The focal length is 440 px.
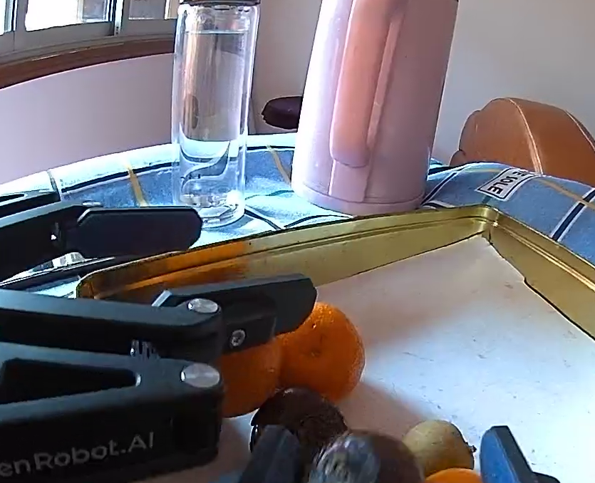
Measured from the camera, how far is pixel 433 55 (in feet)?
1.139

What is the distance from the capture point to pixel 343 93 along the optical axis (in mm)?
307

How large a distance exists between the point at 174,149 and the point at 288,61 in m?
2.238

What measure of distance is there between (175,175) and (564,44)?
7.717 feet

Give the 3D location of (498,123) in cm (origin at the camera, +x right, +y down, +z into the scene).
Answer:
(68.4, -44.5, 140.2)

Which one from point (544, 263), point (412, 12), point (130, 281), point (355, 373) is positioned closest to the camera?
point (355, 373)

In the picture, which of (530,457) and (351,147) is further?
(351,147)

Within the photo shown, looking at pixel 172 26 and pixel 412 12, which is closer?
pixel 412 12

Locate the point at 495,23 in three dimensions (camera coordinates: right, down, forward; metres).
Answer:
(0.964, -1.214, 1.961)

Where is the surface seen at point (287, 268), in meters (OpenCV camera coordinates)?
(-0.006, 0.016, 0.250)

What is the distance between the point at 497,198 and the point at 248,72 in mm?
247

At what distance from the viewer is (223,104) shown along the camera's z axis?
33.0 cm

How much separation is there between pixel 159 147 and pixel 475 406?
414 millimetres

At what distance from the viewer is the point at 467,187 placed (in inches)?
16.27

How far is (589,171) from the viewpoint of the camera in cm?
102.4

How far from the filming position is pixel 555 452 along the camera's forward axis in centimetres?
15.7

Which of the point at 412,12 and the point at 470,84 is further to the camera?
the point at 470,84

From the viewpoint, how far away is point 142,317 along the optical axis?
8.8 centimetres

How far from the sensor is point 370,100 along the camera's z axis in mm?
307

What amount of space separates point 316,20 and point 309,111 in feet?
7.033

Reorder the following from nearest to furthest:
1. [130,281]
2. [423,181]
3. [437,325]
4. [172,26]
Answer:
[130,281] → [437,325] → [423,181] → [172,26]

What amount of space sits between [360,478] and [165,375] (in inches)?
2.54

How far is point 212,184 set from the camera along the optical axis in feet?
1.160
